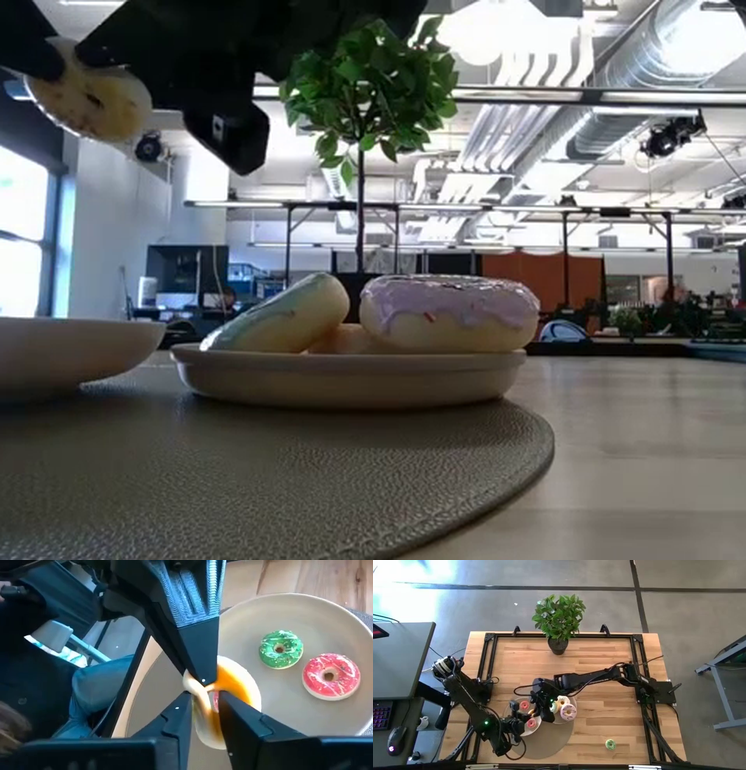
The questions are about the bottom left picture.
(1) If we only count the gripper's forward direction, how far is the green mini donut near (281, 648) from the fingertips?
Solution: Approx. 13.0 centimetres.
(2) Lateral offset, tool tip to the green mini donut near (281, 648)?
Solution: 10.3 centimetres to the right.
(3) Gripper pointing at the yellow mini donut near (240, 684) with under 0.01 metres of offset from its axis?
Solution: No.
